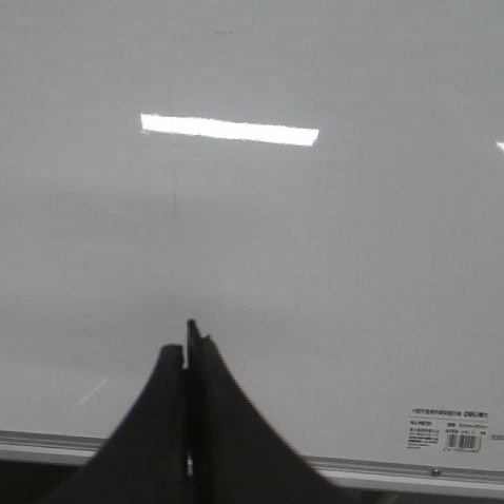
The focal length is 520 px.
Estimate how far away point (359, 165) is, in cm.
29.9
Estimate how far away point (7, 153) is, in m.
0.298
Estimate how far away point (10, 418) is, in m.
0.323
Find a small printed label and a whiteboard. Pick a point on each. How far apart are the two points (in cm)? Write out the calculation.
Small printed label: at (441, 429), depth ≈ 32.3 cm
Whiteboard: at (38, 241), depth ≈ 30.5 cm
Gap across the image ≈ 27.0 cm
Depth gap = 32.3 - 30.5 = 1.8 cm
Total distance = √(gap across the image² + depth gap²) = √(27.0² + 1.8²) = 27.1 cm
